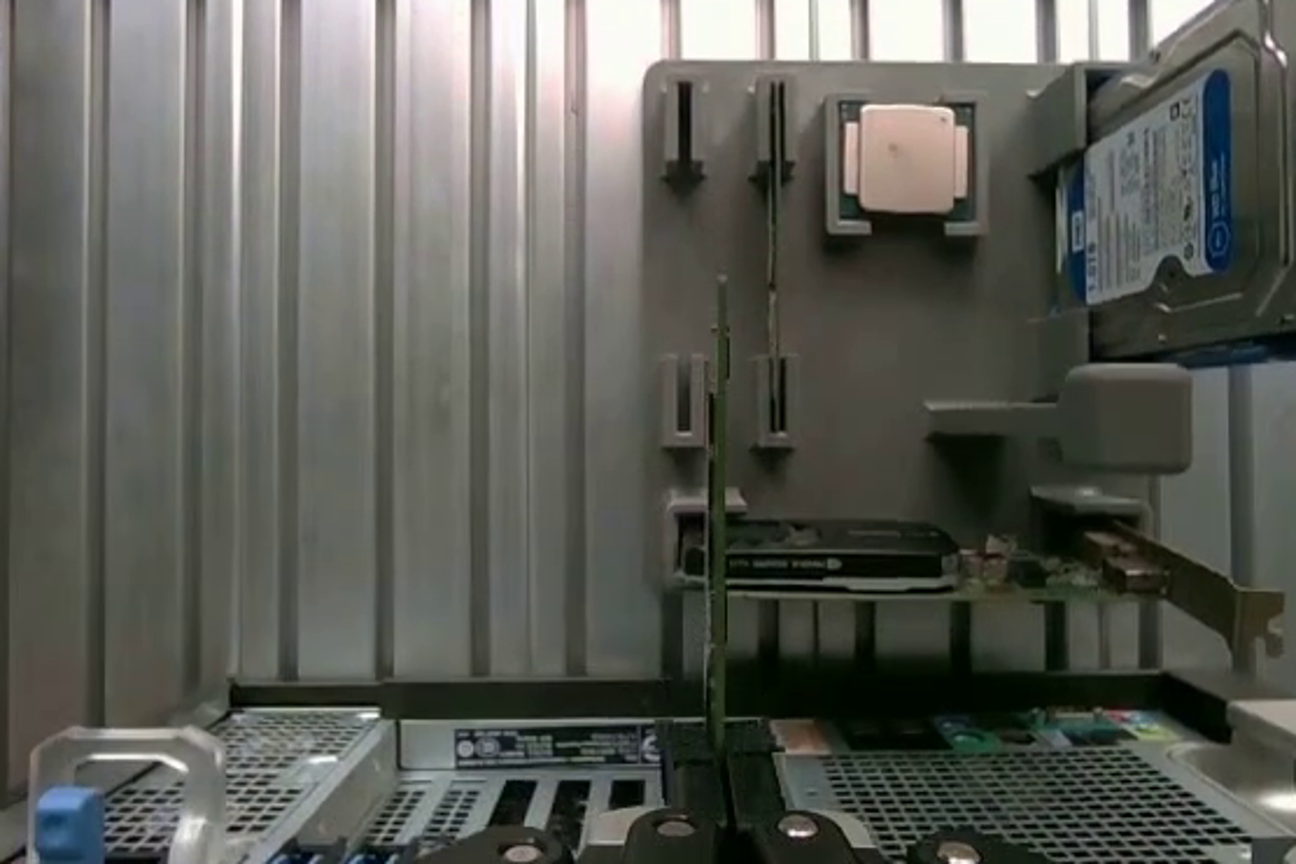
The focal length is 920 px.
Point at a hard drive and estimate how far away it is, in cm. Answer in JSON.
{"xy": [1220, 206], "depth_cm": 26.3}
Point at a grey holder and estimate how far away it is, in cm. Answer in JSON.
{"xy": [185, 748], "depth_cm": 24.0}
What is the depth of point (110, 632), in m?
0.374
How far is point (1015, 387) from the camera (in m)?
0.376
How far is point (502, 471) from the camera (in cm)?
37.8
